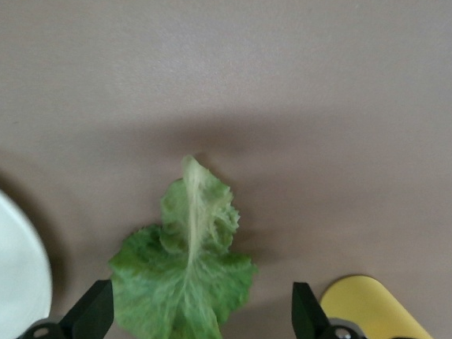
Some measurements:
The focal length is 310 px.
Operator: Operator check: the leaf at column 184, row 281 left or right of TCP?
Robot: Left.
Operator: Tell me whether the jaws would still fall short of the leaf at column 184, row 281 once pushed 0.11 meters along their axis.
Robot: No.
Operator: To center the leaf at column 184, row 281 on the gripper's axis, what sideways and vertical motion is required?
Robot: Left: 0.021 meters; down: 0.031 meters.
